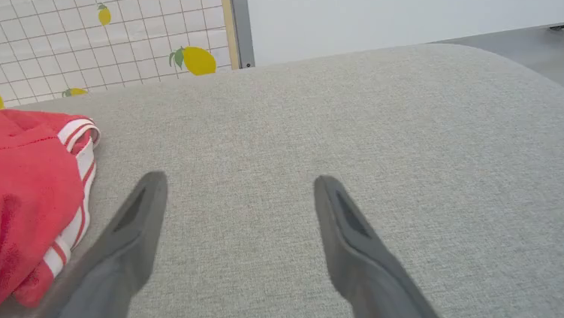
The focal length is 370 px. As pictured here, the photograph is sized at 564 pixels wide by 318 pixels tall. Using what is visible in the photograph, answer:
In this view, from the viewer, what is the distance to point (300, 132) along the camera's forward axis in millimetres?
321

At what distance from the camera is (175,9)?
2.817ft

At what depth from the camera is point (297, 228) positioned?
9.30 inches

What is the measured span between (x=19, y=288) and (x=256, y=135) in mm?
204

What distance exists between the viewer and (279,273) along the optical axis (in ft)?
0.69

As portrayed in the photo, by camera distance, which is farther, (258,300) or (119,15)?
(119,15)

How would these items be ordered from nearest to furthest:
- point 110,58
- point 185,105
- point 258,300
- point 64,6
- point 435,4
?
point 258,300 → point 185,105 → point 64,6 → point 110,58 → point 435,4

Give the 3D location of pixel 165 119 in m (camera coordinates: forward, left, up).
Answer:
(0.359, 0.115, 0.039)

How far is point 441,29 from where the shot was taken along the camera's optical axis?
1.23m

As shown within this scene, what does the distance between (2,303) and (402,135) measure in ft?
1.00

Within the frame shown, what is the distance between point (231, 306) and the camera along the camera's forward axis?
0.638ft

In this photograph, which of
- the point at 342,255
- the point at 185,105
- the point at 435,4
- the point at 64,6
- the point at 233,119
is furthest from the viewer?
the point at 435,4

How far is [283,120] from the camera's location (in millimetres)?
340

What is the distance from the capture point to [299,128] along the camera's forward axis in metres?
0.33

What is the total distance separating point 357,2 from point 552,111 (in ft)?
2.87

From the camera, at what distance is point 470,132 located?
324 mm

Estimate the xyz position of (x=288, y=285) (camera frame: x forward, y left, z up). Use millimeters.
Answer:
(205, -4, -68)

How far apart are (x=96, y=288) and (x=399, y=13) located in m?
1.26

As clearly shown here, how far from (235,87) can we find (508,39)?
1.35 m

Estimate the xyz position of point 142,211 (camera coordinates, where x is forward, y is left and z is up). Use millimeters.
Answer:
(89, 34, -13)

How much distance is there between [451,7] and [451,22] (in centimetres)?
4.7

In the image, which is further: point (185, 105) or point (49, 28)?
point (49, 28)

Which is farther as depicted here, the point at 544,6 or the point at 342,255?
the point at 544,6
